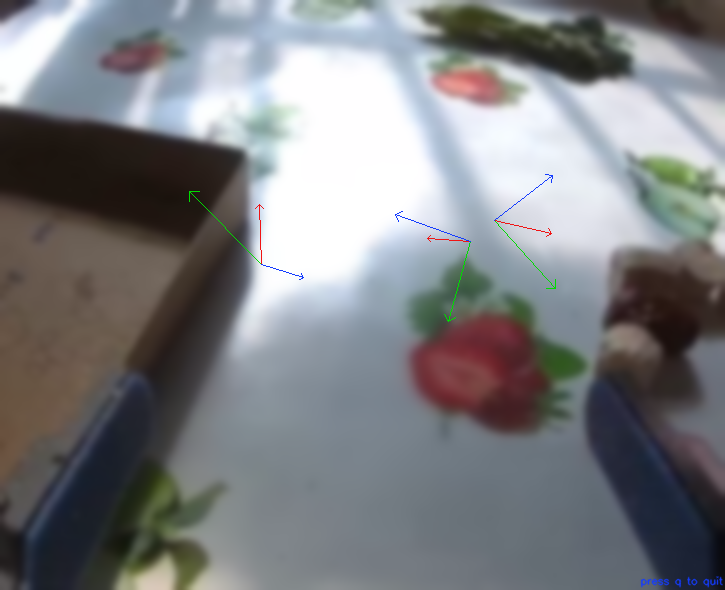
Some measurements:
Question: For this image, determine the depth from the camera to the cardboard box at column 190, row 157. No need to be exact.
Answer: Roughly 274 millimetres

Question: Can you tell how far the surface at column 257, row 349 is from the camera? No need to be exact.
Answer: Roughly 237 millimetres

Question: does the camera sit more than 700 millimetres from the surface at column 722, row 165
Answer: Nope

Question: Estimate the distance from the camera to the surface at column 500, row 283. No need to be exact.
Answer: Roughly 270 millimetres

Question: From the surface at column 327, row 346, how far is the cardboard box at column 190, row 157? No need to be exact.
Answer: Roughly 116 millimetres

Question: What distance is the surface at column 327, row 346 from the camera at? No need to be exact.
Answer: Roughly 240 millimetres

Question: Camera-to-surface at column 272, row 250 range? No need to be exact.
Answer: Roughly 278 millimetres

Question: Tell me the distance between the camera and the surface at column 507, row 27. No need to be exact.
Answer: Roughly 453 millimetres

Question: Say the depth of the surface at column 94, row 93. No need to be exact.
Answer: Roughly 375 millimetres

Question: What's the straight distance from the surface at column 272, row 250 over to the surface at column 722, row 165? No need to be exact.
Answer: Roughly 320 millimetres

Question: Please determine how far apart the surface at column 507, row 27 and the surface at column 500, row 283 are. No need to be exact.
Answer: Roughly 291 millimetres

